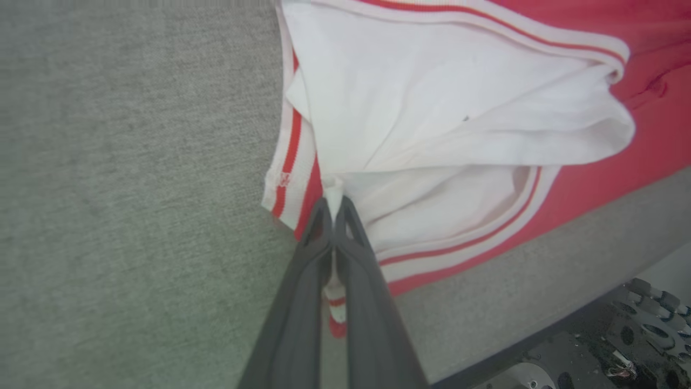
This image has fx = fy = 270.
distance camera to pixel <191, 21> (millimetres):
110
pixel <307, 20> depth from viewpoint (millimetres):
113
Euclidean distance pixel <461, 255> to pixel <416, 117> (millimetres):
66
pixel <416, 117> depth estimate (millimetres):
118
